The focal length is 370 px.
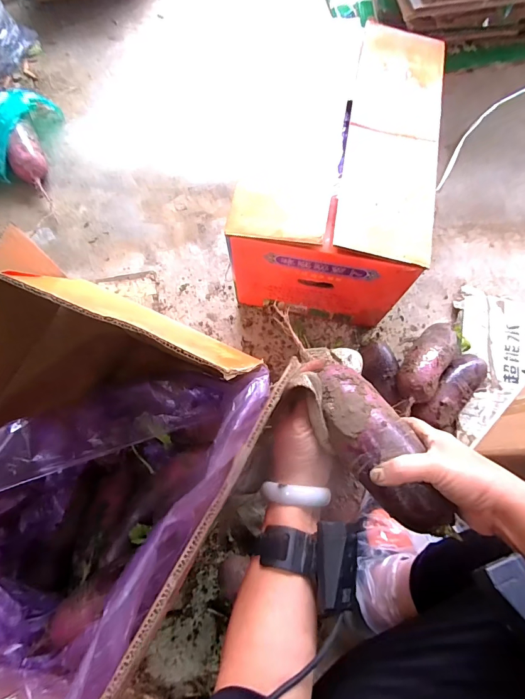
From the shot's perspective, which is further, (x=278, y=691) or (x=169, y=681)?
(x=169, y=681)

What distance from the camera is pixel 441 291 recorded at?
753mm

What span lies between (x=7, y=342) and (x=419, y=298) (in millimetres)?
695

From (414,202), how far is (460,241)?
0.322 m

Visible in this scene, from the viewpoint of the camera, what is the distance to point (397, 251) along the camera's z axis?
1.669ft

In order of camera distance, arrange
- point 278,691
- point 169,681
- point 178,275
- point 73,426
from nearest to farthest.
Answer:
point 278,691 → point 73,426 → point 169,681 → point 178,275

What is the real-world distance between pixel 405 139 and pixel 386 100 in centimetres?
7.8

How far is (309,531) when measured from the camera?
1.192ft

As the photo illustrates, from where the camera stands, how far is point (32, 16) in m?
0.964

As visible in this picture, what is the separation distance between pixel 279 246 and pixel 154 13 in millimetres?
915

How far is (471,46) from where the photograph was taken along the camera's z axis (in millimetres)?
899

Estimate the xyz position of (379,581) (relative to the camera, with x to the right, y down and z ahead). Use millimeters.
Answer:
(160, 316, 508)

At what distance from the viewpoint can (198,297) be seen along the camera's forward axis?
0.760 meters

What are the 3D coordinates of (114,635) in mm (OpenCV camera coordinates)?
(-109, 212, 276)

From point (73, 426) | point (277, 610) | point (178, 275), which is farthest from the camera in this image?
point (178, 275)

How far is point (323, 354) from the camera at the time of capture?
44.4 centimetres

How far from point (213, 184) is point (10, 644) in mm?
847

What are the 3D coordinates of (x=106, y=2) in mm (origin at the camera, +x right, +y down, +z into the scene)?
(-410, -914, 980)

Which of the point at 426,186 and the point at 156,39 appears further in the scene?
the point at 156,39

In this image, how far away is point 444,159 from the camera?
834mm

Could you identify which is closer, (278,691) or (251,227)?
(278,691)

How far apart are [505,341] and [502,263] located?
17.5 centimetres

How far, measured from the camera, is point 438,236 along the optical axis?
0.789 meters
